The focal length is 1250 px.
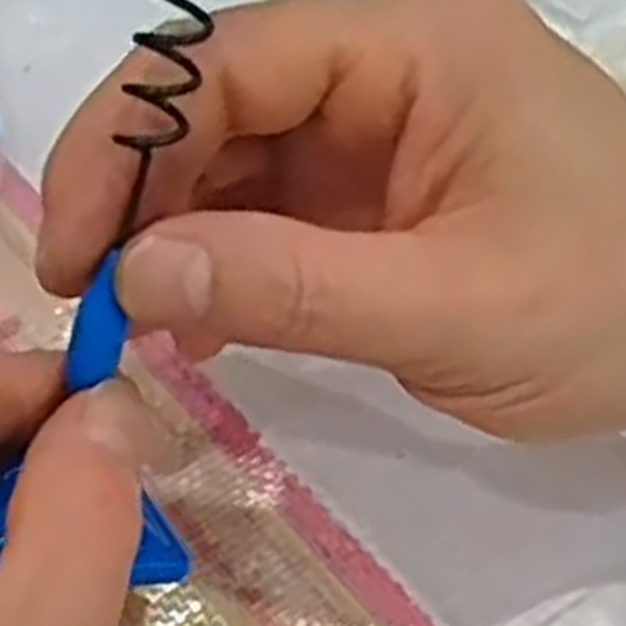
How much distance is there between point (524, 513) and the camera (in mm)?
292

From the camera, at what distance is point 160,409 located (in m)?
0.292

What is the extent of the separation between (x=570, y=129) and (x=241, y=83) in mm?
54

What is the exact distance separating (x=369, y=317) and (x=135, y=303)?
0.127ft

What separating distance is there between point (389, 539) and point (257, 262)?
10.0cm

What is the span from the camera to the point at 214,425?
0.291m

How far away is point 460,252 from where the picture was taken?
0.676 ft

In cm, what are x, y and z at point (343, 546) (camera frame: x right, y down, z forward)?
(0.7, 5.2, 28.1)

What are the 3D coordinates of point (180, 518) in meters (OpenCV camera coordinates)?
(-0.030, 0.047, 0.280)

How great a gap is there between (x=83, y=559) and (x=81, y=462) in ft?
0.060

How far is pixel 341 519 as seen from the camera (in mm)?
284

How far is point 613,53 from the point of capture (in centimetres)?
35.1

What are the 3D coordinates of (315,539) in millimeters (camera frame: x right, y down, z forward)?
(0, 51, 281)

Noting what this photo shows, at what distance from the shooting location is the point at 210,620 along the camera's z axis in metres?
0.266

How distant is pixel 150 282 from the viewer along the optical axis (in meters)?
0.207

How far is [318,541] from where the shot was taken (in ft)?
0.920

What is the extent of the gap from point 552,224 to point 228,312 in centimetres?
5.3

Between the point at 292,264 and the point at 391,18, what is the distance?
0.044m
